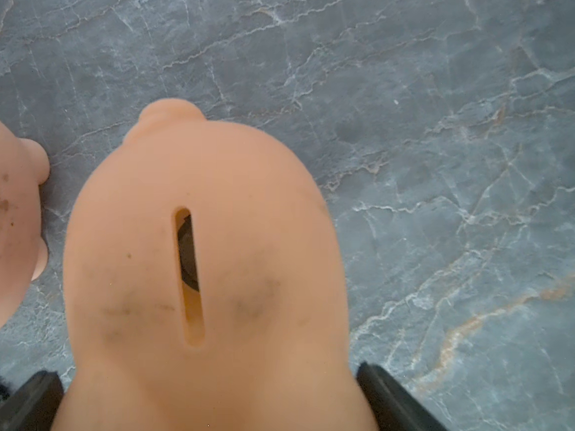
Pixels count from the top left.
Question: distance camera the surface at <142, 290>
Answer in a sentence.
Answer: The distance between the lens and the surface at <142, 290> is 7.4 centimeters.

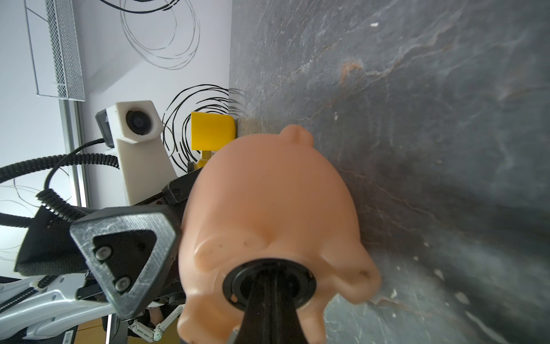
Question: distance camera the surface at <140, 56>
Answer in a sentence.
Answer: The distance between the lens and the surface at <140, 56> is 52.0 centimeters.

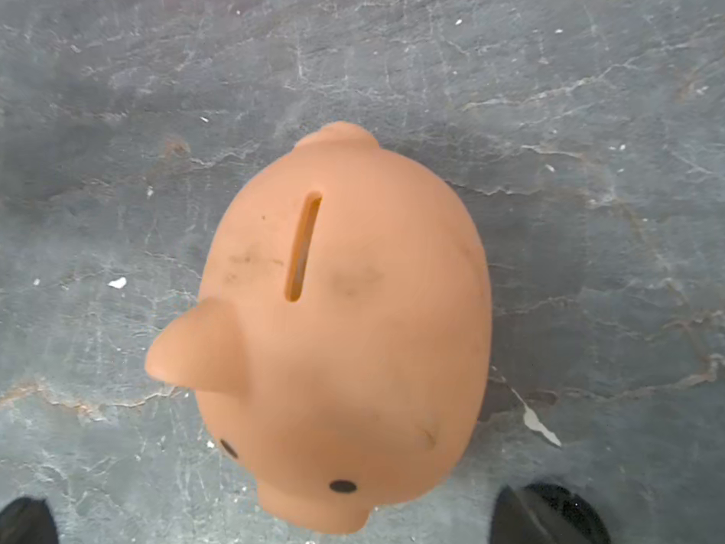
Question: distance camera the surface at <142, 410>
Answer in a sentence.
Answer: The distance between the lens and the surface at <142, 410> is 25.8 centimeters.

